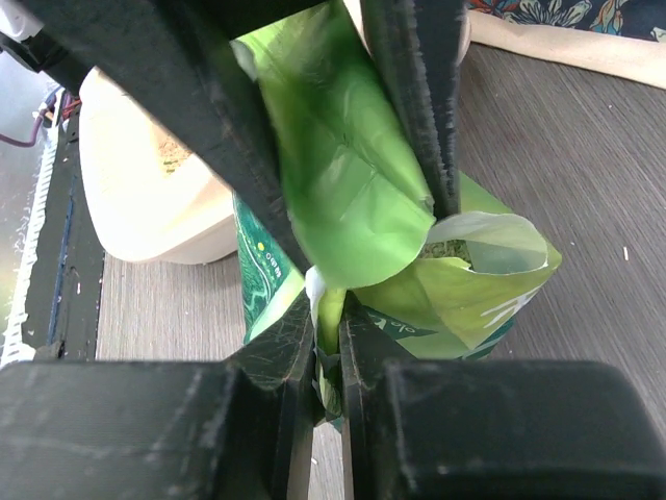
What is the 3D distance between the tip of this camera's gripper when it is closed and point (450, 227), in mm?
56

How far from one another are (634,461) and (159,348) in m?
0.40

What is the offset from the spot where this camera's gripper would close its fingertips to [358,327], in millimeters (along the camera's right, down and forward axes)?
(9, 2, -46)

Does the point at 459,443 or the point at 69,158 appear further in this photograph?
the point at 69,158

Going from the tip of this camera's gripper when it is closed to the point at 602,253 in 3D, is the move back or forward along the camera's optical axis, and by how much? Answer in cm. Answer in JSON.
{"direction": "forward", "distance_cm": 13.5}

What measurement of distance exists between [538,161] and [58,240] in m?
0.53

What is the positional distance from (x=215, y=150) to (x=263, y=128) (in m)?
0.02

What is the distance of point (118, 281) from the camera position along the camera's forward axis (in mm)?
429

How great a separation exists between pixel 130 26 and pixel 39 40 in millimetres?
564

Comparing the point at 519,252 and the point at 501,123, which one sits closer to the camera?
the point at 519,252

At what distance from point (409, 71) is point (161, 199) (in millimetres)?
266

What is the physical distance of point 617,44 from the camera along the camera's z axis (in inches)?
12.86

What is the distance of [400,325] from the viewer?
0.450 feet

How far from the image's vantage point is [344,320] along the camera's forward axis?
110mm

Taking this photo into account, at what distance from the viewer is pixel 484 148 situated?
347mm

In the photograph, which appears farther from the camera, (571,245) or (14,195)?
(14,195)

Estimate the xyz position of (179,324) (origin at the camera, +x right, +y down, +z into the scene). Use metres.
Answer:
(-0.146, 0.070, 0.381)

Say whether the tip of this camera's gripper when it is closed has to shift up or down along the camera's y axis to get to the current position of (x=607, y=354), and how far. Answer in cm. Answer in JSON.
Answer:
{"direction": "down", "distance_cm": 5.0}

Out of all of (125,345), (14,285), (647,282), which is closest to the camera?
(647,282)

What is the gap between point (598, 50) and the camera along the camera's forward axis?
0.34 meters

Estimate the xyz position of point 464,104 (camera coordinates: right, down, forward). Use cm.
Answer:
(11.9, -13.3, 37.1)

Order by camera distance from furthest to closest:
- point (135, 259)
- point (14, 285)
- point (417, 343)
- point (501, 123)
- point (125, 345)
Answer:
point (14, 285), point (125, 345), point (501, 123), point (135, 259), point (417, 343)

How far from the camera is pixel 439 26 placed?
0.254 ft

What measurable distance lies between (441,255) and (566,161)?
10.20 inches

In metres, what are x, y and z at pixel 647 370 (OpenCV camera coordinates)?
(0.193, 0.075, 0.249)

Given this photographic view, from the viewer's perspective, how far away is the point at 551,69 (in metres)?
0.36

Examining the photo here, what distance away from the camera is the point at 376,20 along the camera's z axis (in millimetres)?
84
